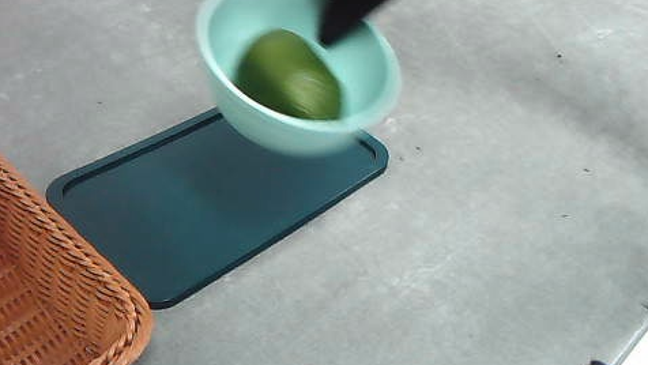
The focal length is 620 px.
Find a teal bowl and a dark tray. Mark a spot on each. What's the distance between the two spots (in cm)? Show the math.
Teal bowl: pixel (245, 8), depth: about 47.4 cm
Dark tray: pixel (188, 202), depth: about 51.9 cm
Offset across the image: about 15.6 cm
Depth offset = 51.9 - 47.4 = 4.5 cm
Total distance = sqrt(offset across the image^2 + depth offset^2) = sqrt(15.6^2 + 4.5^2) = 16.2 cm
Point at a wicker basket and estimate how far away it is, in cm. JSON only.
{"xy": [55, 318], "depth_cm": 42.7}
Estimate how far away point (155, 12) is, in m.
0.71
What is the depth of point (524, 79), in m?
0.69
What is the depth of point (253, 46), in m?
0.48
